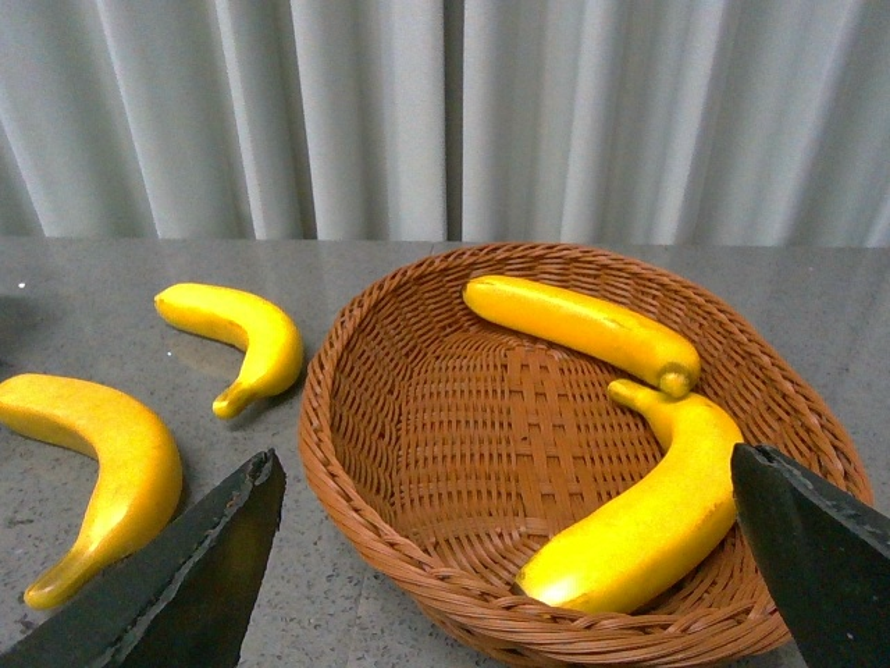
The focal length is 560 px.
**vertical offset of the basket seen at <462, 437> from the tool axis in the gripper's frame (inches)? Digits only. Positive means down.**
5.6

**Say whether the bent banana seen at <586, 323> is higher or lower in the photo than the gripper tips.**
higher

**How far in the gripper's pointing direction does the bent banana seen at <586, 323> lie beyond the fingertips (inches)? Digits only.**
10.2

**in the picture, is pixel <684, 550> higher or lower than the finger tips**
lower

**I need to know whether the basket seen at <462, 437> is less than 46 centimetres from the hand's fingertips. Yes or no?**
yes

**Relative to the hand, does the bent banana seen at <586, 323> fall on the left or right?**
right

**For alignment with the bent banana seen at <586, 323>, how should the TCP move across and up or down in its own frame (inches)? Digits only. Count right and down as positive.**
3.4, 4.4

